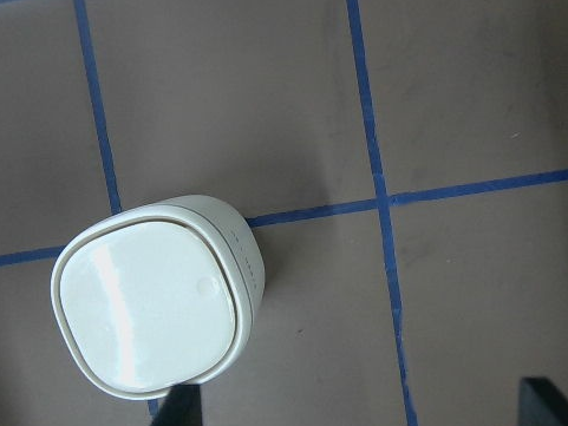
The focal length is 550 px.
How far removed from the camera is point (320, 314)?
20.02 inches

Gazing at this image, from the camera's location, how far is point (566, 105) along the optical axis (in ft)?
1.506

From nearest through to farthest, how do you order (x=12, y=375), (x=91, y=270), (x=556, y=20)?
(x=91, y=270) → (x=556, y=20) → (x=12, y=375)

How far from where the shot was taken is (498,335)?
1.623 feet

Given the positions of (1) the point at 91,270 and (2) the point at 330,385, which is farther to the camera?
(2) the point at 330,385

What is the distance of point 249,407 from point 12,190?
0.300 metres

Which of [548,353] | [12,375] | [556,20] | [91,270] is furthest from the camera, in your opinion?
[12,375]

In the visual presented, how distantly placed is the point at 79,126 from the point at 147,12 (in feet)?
0.392

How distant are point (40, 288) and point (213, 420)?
0.206m

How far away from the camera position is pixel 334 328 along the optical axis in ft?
1.671

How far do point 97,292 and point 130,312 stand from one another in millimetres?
26

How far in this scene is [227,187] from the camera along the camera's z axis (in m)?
0.499

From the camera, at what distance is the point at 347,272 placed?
19.69 inches

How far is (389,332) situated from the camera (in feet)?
1.655

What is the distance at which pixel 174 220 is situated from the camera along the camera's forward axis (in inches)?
14.53

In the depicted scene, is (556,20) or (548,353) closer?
(556,20)

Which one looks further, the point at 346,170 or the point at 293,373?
the point at 293,373

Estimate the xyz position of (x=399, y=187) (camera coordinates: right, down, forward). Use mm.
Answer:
(104, -23, 484)

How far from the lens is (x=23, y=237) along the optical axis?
0.526 metres

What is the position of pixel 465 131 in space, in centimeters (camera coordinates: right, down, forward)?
(16.1, -7.2, 47.1)

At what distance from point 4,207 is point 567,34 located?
1.736 feet

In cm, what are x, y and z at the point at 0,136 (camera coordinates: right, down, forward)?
(-25.8, -7.0, 51.3)

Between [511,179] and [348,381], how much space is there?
0.784 feet
